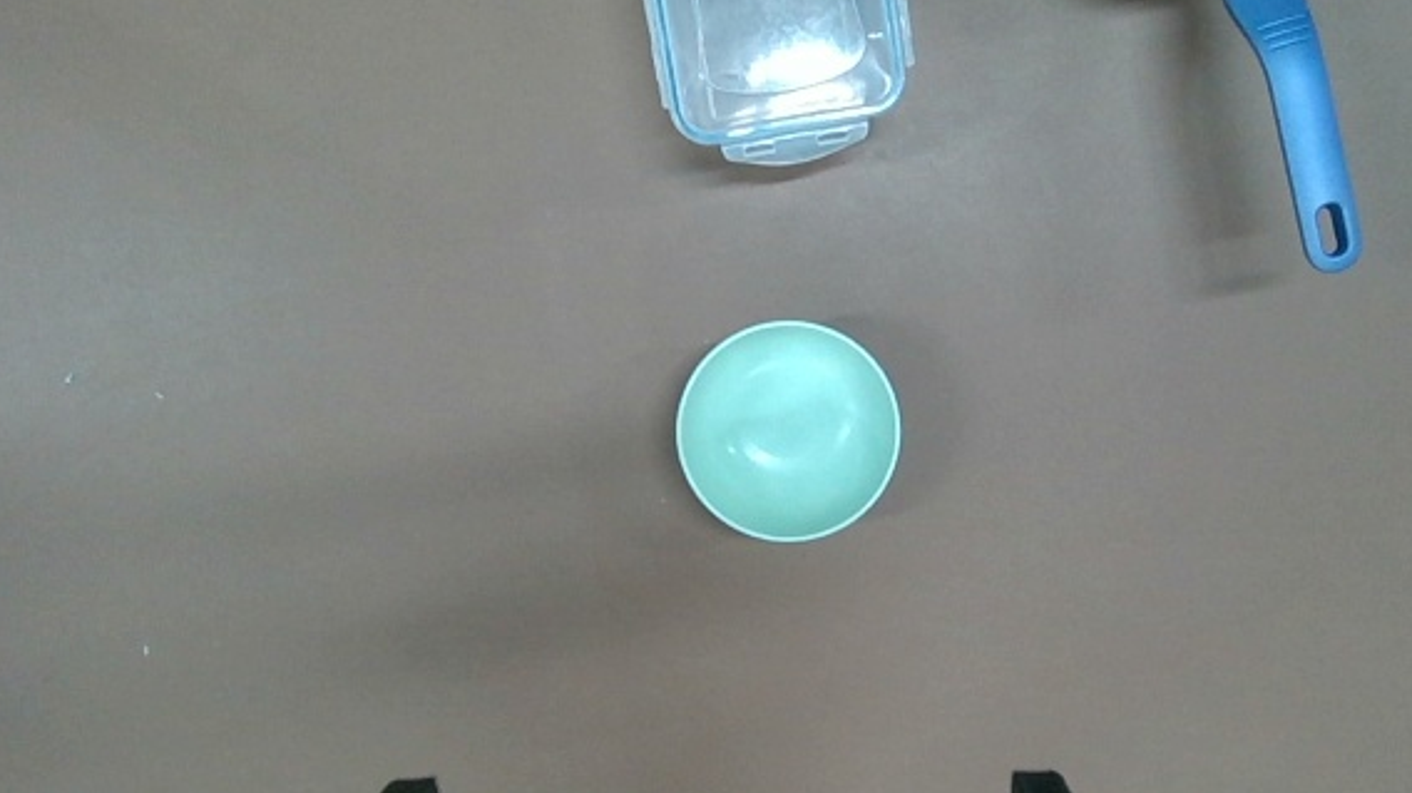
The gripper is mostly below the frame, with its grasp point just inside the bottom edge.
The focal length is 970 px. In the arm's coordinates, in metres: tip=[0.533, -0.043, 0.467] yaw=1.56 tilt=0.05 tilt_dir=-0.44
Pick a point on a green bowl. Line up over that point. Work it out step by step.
Green bowl: at (789, 423)
Spot straight below the gripper: (783, 420)
Offset right in the image ≈ 0.004 m
Offset up in the image ≈ -0.002 m
Image right, in the arm's axes = (cos(yaw), sin(yaw)) = (cos(1.56), sin(1.56)) = (0.011, 1.000)
Image up, in the arm's axes = (-sin(yaw), cos(yaw)) = (-1.000, 0.011)
Move = offset right × image right + offset up × image up = 0.004 × (0.011, 1.000) + (-0.002) × (-1.000, 0.011) = (0.002, 0.004) m
New position = tip + move = (0.533, -0.043) + (0.002, 0.004) = (0.535, -0.039) m
Length of the move = √(0.002² + 0.004²) = 0.004 m
Already lined up (within 0.02 m)? 0.004 < 0.02, so yes
